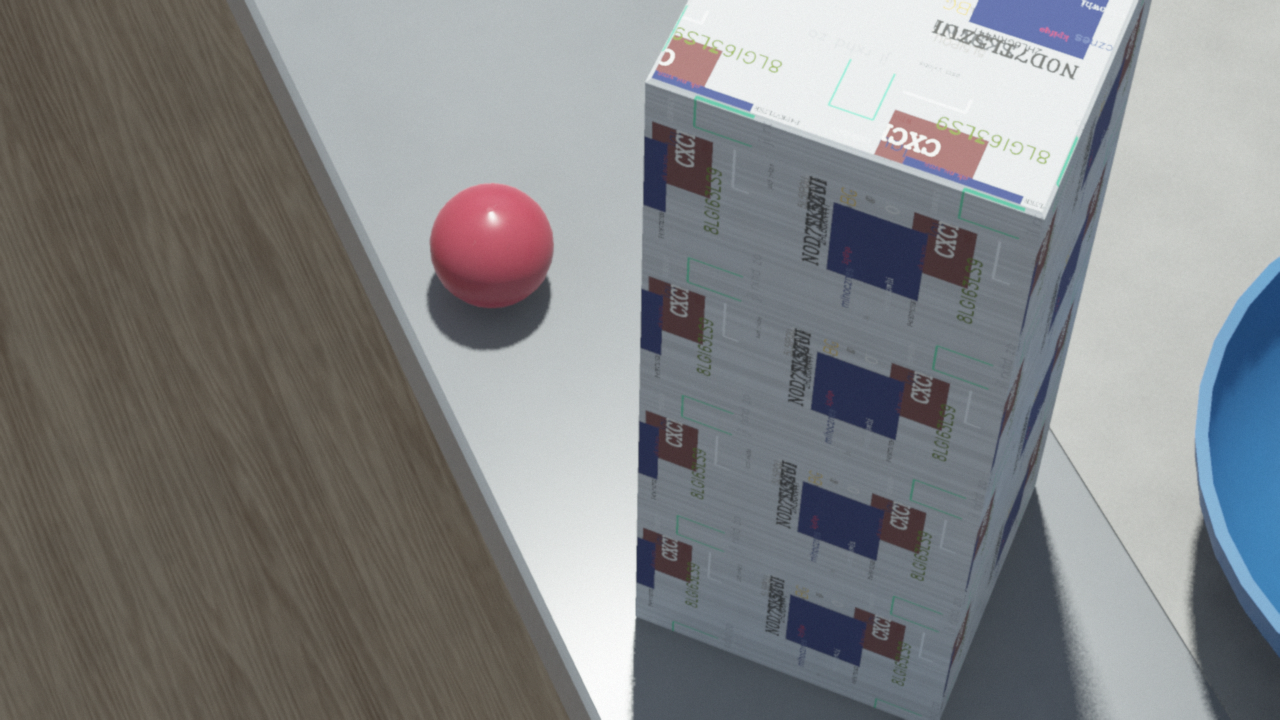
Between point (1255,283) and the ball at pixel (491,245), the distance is 18.4 cm.
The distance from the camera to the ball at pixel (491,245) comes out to 75.2 cm.
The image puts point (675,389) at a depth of 63.6 cm.
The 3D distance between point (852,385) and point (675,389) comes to 4.5 cm.
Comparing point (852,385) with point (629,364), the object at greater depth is point (629,364).
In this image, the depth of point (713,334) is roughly 61.3 cm.
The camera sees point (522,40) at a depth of 82.2 cm.
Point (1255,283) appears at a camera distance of 72.4 cm.
